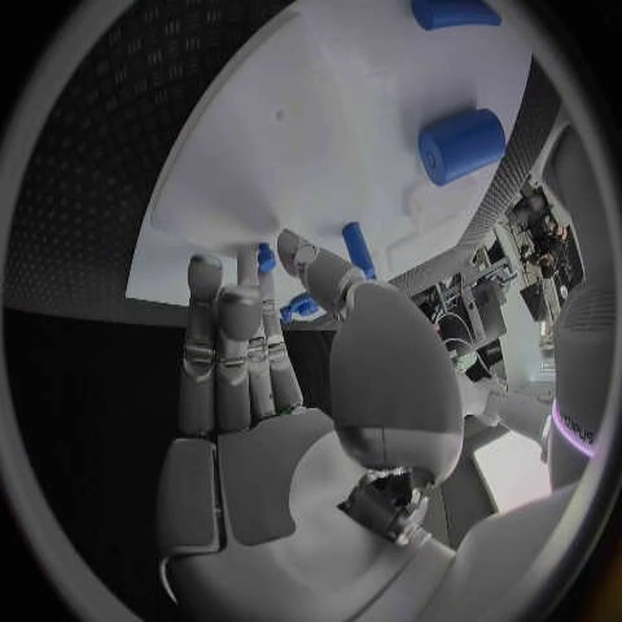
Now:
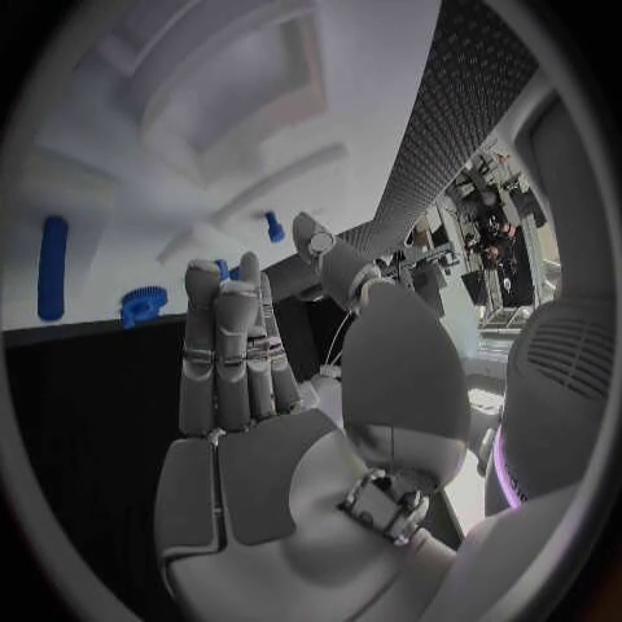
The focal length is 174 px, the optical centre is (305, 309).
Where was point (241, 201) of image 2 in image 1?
[407, 241]
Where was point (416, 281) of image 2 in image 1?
[478, 300]
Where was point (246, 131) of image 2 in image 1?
[428, 211]
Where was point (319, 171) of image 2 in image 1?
[442, 226]
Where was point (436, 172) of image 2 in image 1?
[493, 212]
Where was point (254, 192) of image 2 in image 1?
[414, 237]
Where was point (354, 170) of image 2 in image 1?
[455, 223]
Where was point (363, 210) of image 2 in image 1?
[451, 243]
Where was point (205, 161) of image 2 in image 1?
[408, 221]
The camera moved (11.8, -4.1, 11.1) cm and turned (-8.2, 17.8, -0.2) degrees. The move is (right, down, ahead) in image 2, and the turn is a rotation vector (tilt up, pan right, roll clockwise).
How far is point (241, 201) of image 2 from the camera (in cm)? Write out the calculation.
In image 1: (407, 241)
Lens distortion: too large to triangulate
Depth ≈ 11.4 cm
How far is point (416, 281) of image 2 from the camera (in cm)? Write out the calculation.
In image 1: (478, 300)
Lens distortion: too large to triangulate
Depth ≈ 117.1 cm
